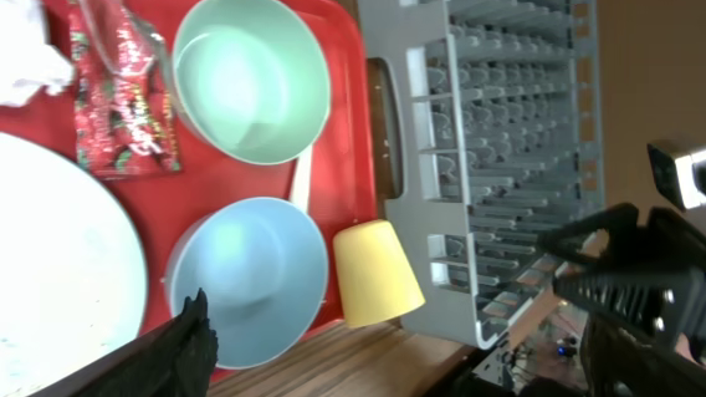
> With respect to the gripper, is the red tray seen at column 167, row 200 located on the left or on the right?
left
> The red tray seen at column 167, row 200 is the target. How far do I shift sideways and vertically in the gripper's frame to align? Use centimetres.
15.9 left, then 5.7 down
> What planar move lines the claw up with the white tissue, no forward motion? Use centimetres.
18.2 left, then 3.9 up
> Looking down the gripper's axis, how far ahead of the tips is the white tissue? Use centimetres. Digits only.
13.5
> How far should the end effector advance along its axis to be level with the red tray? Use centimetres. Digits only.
17.3
